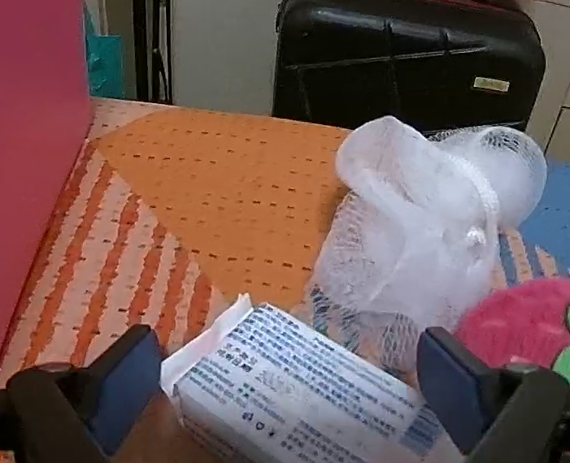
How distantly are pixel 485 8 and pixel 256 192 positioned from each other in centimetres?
63.0

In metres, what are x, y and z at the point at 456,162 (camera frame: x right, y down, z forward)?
(0.052, -0.020, 0.178)

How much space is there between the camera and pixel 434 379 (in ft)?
0.427

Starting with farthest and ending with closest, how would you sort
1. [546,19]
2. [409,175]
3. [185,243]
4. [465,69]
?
[546,19] → [465,69] → [185,243] → [409,175]

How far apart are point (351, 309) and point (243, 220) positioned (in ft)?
0.238

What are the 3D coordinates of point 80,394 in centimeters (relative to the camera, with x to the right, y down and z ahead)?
(-3.8, 3.1, 10.7)

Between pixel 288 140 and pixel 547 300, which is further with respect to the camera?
pixel 288 140

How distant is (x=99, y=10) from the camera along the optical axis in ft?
3.366

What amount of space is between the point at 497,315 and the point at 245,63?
88.0 centimetres

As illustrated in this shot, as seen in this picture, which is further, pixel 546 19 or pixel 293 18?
pixel 546 19

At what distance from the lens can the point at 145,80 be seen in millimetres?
998

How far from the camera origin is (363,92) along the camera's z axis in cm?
74.9

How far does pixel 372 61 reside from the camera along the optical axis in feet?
2.362

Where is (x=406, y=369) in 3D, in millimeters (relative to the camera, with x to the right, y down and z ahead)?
(37, 43, 181)

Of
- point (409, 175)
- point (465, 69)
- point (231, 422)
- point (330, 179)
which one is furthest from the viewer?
point (465, 69)

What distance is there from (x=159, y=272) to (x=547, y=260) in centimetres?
15.0

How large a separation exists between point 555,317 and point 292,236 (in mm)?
101

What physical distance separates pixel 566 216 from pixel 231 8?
2.555ft

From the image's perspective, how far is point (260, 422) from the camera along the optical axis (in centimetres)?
14.7

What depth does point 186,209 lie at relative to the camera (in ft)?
0.749

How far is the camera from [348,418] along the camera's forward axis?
14.9cm

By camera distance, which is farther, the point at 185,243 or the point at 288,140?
the point at 288,140

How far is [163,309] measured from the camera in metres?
0.194
